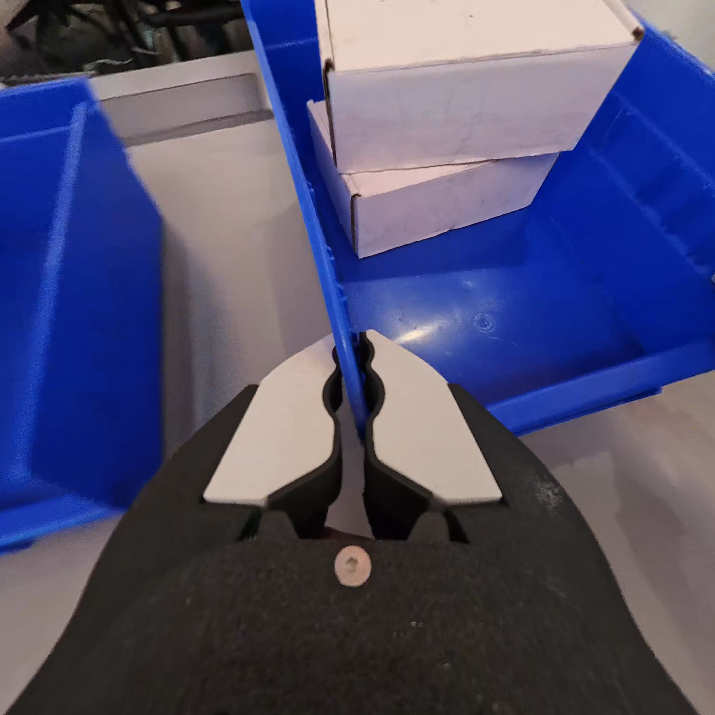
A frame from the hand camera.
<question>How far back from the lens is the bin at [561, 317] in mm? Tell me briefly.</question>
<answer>Looking through the camera, the bin at [561, 317] is about 216 millimetres away.</answer>
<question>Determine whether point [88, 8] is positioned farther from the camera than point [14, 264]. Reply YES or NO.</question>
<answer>YES.</answer>
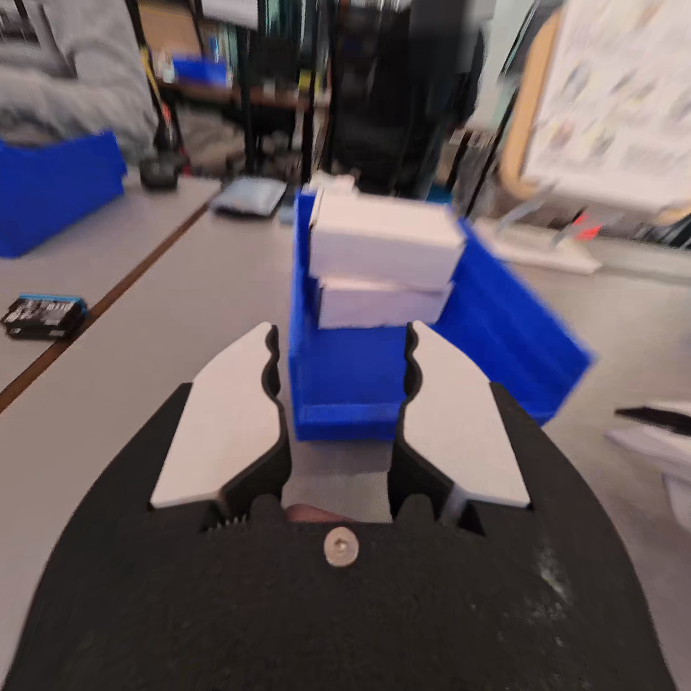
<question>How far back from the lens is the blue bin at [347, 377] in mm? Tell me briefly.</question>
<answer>Looking through the camera, the blue bin at [347, 377] is about 291 millimetres away.</answer>
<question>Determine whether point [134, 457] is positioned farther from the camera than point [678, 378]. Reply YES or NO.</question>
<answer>NO.</answer>
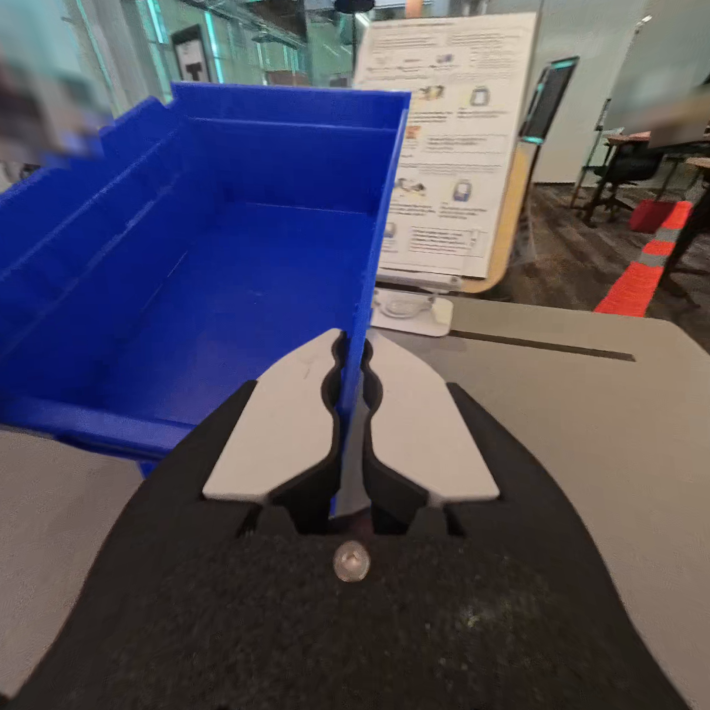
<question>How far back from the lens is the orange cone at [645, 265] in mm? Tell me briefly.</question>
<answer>Looking through the camera, the orange cone at [645, 265] is about 1505 millimetres away.</answer>
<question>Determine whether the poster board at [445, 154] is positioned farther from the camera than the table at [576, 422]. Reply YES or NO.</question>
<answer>YES.</answer>
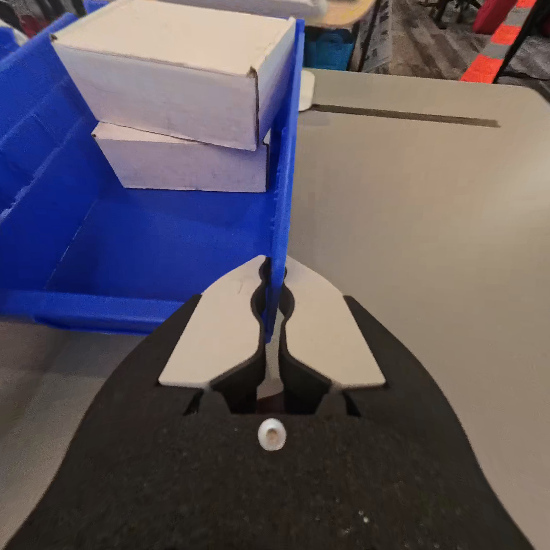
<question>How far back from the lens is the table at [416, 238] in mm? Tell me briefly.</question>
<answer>Looking through the camera, the table at [416, 238] is about 262 millimetres away.</answer>
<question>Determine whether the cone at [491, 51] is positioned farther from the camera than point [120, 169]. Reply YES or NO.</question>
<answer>YES.</answer>
